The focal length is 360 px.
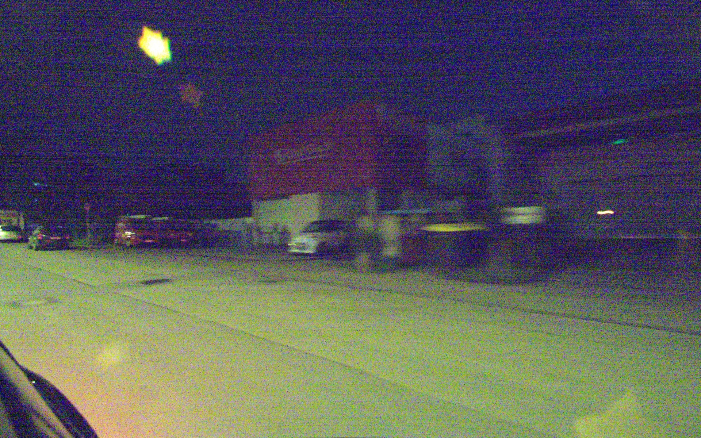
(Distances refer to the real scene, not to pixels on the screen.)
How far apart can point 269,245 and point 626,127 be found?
19022 mm

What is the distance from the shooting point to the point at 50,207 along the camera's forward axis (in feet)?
119

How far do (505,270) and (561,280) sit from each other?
115 cm

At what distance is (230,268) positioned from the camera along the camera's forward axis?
1234 centimetres

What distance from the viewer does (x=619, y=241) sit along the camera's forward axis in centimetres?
1429

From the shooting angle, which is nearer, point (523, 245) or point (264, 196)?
point (523, 245)

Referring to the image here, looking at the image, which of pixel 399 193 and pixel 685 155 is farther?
pixel 399 193

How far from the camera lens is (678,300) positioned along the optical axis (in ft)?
20.0

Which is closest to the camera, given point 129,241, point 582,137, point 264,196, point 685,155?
point 685,155

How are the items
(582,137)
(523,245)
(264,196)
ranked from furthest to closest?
(264,196) > (582,137) > (523,245)

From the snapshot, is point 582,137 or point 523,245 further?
point 582,137

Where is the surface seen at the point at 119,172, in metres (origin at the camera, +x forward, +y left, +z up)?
(46.53, 28.77, 5.63)

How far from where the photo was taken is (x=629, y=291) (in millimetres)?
6807

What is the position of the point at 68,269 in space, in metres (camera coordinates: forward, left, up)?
(12.83, 9.75, -1.78)

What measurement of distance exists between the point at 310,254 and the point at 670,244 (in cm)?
1335

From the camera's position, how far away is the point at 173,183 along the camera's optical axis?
5196 centimetres

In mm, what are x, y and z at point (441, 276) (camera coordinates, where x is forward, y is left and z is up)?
(9236, -2439, -1439)

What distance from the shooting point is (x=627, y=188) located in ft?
51.7

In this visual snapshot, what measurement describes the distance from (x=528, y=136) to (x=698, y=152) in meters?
6.32

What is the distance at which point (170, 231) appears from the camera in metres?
27.4

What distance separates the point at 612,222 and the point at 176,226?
2868 cm

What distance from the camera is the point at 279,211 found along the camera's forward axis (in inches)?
879

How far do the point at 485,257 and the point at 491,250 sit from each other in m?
1.24
